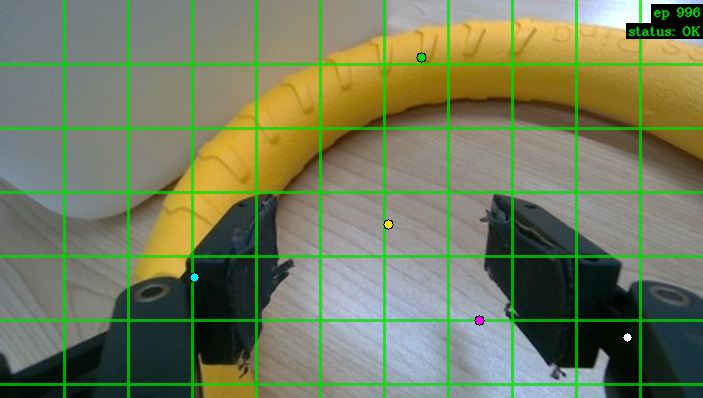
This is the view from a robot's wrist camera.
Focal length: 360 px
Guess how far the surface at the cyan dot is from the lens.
6.8 centimeters.
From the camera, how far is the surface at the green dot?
18.8 centimeters.
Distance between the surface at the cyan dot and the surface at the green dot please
16.4 centimeters.
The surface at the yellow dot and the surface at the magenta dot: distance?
5.7 centimeters.
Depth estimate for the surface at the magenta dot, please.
14.0 centimeters.
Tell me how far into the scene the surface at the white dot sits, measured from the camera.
6.3 centimeters.
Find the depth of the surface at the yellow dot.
17.0 centimeters.
